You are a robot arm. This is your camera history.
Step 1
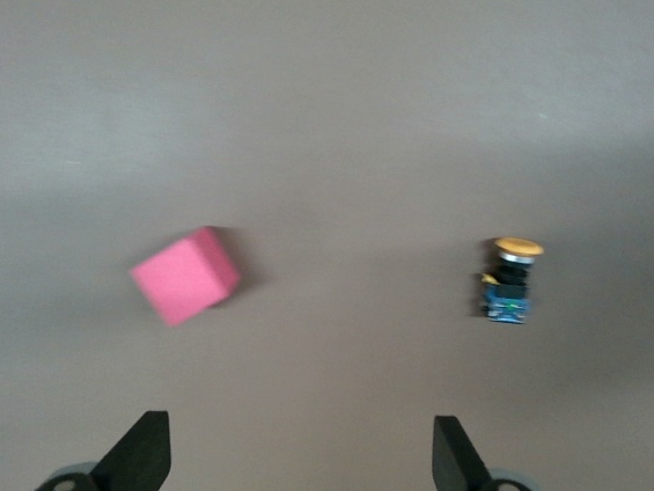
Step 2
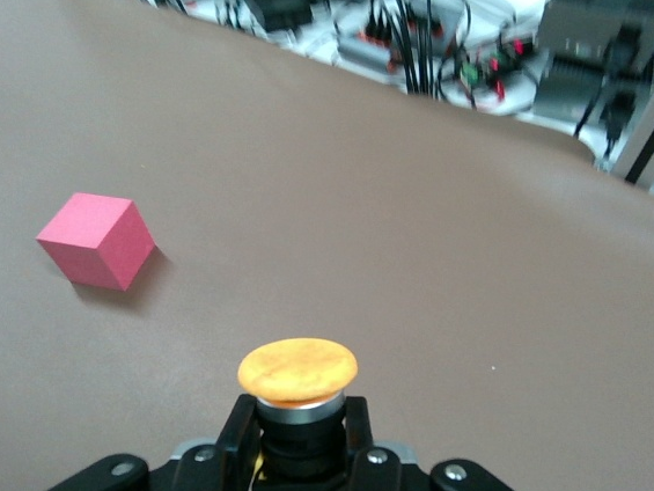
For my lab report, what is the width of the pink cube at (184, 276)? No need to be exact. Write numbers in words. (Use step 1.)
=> Eight centimetres.
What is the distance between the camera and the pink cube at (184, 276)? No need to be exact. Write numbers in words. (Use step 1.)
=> Thirty-eight centimetres.
